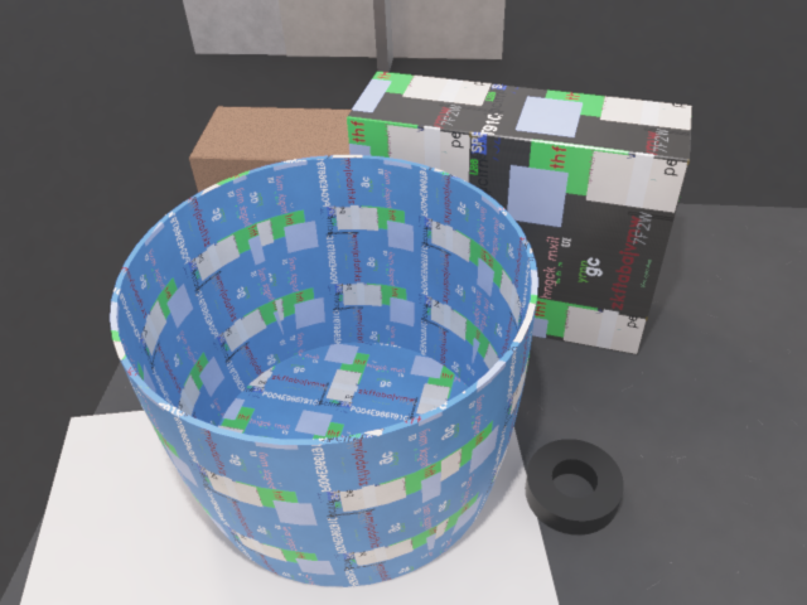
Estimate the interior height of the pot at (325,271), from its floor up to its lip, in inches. 7.1 in.
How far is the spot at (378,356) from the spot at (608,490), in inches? 8.7 in.
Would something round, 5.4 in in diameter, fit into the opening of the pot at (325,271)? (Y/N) Y.
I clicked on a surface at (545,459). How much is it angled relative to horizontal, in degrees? 0 deg.
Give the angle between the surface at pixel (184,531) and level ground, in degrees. 0 deg.
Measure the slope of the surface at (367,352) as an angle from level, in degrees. 0 deg.
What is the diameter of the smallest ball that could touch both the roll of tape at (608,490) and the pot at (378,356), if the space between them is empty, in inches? 0.8 in.
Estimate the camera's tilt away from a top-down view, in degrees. 46 deg.
